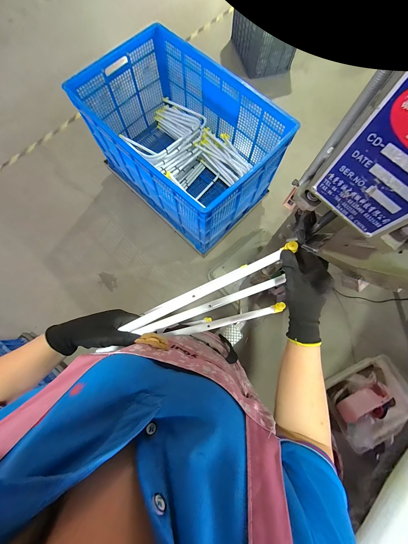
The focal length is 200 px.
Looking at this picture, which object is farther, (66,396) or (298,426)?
(298,426)

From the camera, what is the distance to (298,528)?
0.156m

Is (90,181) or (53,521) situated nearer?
(53,521)

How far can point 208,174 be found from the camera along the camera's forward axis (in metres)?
1.475

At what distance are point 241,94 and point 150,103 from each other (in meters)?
0.705

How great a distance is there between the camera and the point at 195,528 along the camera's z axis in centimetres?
13.3

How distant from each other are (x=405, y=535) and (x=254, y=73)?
280.0 centimetres

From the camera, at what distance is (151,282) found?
1.481 meters

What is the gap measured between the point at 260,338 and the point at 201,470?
121.5 centimetres

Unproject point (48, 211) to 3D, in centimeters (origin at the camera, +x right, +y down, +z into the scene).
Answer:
(-126.0, -48.8, 165.5)

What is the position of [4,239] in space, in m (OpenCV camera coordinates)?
(-1.609, -0.261, 1.653)

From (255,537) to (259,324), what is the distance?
122.6 centimetres

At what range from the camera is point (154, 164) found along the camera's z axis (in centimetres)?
125.1

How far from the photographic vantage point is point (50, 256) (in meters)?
1.560

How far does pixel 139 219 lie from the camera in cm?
150.2

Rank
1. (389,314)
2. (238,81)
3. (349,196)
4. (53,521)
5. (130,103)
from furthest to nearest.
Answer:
(389,314), (130,103), (238,81), (349,196), (53,521)

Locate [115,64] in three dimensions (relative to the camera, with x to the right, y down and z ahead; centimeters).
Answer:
(-47.2, -110.9, 109.3)

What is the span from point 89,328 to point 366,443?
1.579 meters

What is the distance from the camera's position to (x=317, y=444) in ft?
0.935

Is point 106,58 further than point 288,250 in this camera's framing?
Yes

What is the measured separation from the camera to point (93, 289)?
1.426 metres

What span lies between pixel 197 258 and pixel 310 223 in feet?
3.969

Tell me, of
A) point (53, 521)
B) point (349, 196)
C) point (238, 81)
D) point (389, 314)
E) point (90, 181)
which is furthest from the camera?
point (90, 181)
